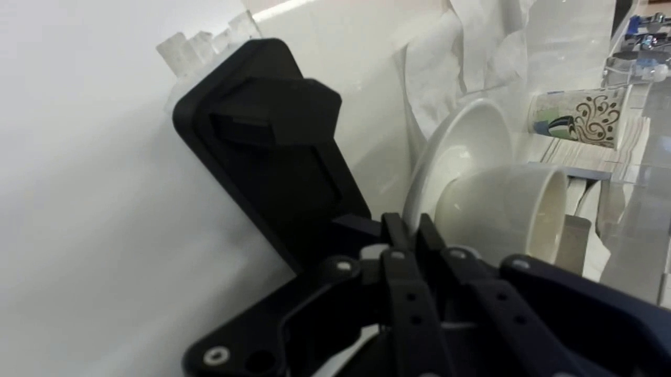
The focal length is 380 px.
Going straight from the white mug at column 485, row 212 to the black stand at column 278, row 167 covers 3.9in.
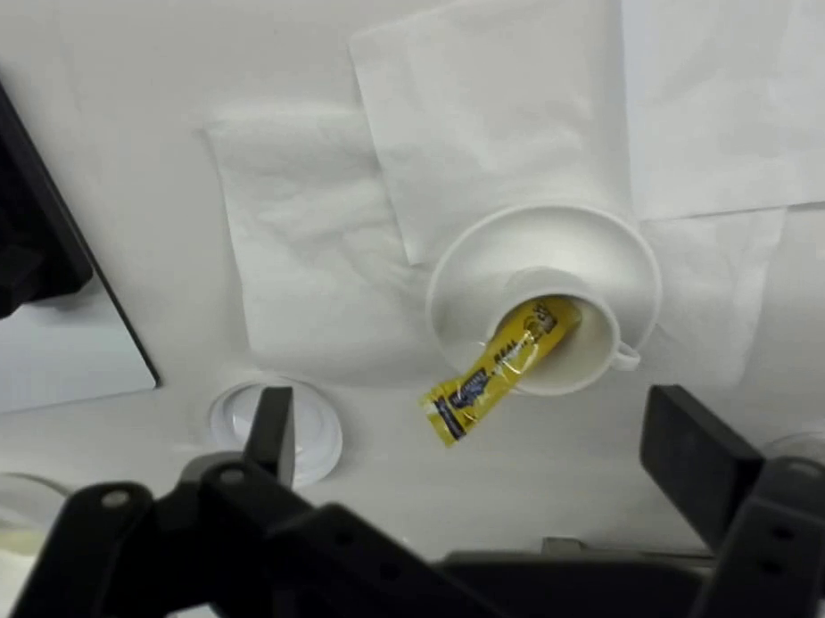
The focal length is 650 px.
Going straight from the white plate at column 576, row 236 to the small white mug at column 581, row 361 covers 2.5in.
